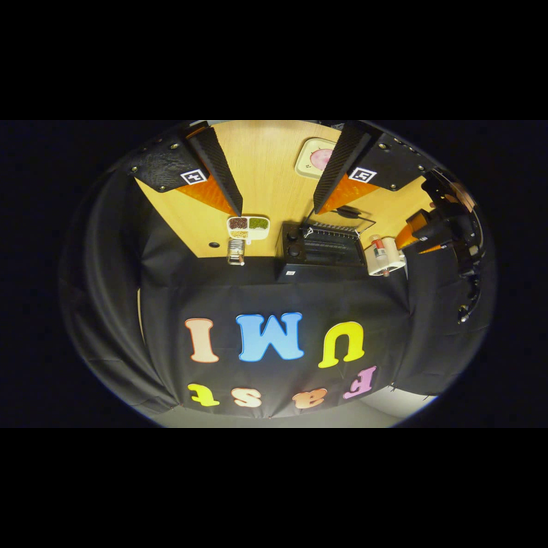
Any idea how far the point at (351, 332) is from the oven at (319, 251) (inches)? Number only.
22.1
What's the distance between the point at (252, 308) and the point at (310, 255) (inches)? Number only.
15.2
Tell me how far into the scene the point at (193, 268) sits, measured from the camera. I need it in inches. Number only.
28.0
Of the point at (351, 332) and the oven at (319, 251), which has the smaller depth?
oven at (319, 251)
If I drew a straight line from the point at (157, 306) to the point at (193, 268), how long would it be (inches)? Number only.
13.1
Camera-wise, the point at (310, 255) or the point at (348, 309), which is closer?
point at (310, 255)
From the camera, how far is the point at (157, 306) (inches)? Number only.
24.3
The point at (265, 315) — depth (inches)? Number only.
27.1
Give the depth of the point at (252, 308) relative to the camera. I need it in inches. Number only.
27.3
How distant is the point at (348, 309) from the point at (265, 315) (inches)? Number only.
18.2
